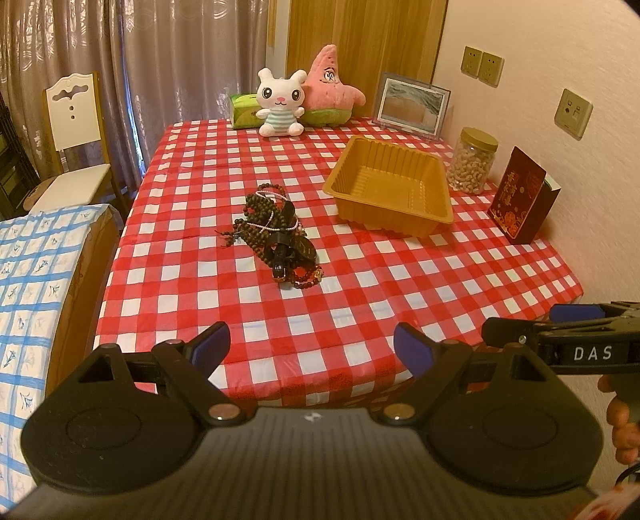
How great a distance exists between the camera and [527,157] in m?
0.424

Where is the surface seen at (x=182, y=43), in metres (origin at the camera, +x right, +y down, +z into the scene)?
(-0.694, -1.119, 1.188)

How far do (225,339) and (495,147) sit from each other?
66.4 centimetres

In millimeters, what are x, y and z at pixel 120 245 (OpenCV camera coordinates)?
(-309, -12, 408)

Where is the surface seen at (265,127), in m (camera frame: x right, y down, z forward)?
(-0.117, -0.314, 0.694)

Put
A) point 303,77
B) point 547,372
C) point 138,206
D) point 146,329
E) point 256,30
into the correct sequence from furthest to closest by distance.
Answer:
point 256,30 → point 303,77 → point 138,206 → point 146,329 → point 547,372

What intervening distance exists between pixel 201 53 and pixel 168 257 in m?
1.469

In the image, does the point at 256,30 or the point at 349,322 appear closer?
the point at 349,322

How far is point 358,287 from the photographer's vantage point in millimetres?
400

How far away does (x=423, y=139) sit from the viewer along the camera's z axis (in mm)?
824

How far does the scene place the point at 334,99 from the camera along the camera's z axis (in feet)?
2.395

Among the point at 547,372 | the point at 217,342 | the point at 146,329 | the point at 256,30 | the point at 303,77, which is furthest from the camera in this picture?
the point at 256,30

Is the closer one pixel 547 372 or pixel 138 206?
pixel 547 372

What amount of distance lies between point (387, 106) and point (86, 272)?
1.084 meters

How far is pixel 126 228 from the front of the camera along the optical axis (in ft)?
1.431

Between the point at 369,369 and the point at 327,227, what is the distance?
249mm

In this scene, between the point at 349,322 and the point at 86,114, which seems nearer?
the point at 349,322

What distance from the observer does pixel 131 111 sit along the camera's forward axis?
136.0 centimetres

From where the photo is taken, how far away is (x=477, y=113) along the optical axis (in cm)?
68.7

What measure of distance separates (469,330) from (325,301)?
0.203 m

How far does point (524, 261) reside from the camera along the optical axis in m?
0.465

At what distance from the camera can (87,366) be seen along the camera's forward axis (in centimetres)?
6.8

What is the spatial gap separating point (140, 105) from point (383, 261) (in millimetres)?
1675
